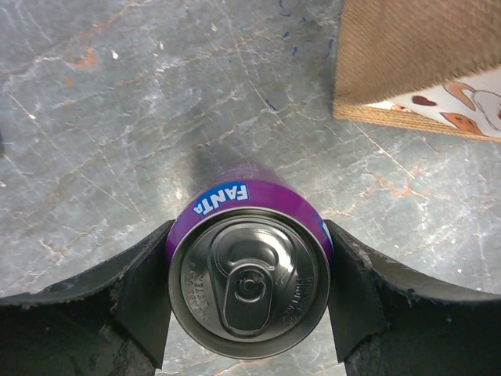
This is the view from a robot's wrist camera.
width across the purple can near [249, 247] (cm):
6.1
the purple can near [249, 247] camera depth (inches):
3.9
